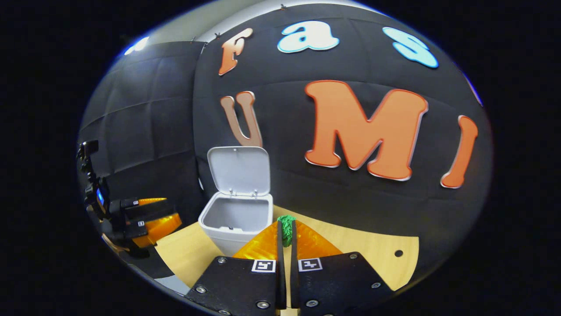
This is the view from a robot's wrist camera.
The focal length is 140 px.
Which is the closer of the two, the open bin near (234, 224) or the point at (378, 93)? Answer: the point at (378, 93)
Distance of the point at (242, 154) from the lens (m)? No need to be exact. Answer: 0.39 m
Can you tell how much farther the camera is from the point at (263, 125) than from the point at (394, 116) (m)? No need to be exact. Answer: 0.25 m
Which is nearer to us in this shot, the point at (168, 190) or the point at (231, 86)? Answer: the point at (231, 86)
